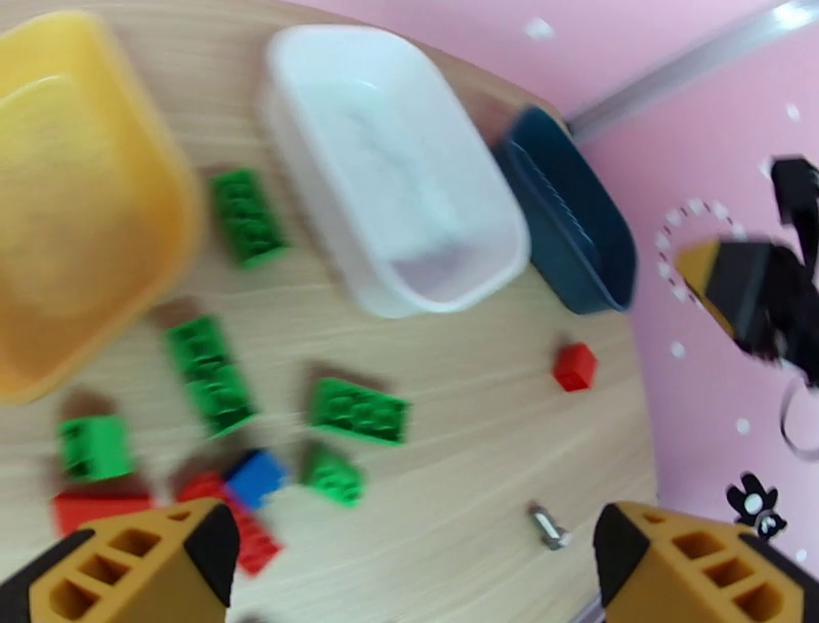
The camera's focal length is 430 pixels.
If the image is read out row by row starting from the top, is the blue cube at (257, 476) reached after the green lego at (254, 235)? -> yes
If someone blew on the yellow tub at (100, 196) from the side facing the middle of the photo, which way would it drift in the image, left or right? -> left
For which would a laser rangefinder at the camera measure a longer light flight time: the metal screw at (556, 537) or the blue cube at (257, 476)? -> the metal screw
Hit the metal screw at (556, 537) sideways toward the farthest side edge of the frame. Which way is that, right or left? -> left
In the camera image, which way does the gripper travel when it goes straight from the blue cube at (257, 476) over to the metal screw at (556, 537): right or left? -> right
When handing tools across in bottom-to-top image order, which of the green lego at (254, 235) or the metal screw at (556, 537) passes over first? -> the metal screw
